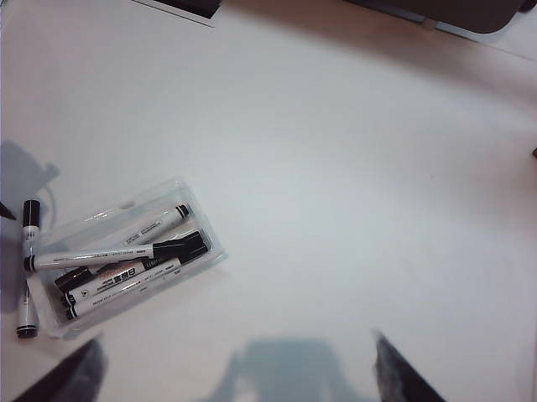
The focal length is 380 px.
What's the distance between the gripper's fingertips and the marker located at x=172, y=265? 0.310 meters, roughly.
